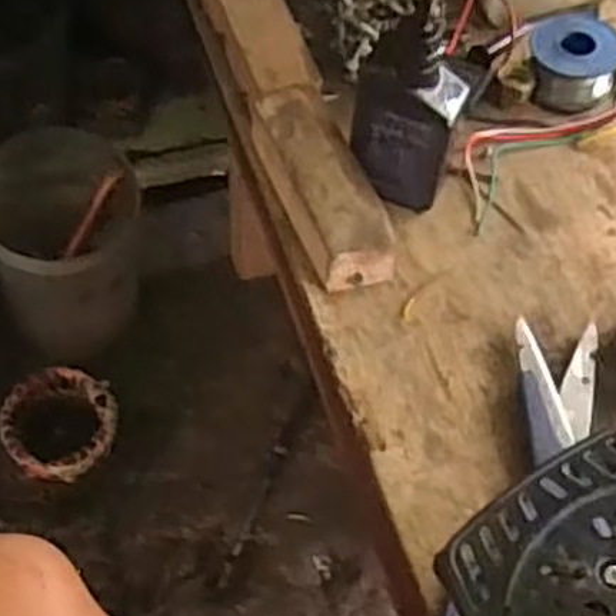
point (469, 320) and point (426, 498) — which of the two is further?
point (469, 320)

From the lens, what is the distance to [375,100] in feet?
1.732

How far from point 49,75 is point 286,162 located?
1.219 feet

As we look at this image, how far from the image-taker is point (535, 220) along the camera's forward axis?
0.581m

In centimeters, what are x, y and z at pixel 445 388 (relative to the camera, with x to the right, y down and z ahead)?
(7.0, 4.2, 51.8)

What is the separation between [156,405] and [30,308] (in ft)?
0.492

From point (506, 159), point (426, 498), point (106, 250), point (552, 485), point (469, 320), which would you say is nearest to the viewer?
point (552, 485)

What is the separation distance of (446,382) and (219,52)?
0.269 metres

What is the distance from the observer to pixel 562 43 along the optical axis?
24.73 inches

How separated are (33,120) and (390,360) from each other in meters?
0.465

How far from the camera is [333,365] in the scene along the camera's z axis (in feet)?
1.705

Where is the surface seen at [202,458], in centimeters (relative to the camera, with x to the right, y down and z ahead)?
(-9.3, 13.3, 84.7)

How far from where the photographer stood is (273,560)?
0.797 meters

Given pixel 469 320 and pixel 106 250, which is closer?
pixel 469 320

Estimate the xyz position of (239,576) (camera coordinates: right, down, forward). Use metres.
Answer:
(-0.056, 0.222, 0.787)

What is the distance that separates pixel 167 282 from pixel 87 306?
15.1 centimetres

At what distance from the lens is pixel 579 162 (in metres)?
0.608

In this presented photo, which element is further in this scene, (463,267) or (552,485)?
(463,267)

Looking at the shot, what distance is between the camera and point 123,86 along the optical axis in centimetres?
94.0

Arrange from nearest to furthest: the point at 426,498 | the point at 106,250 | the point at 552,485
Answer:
the point at 552,485 < the point at 426,498 < the point at 106,250

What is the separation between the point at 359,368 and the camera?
52.0cm

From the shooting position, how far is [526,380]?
51.2cm

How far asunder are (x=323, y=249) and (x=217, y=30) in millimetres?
193
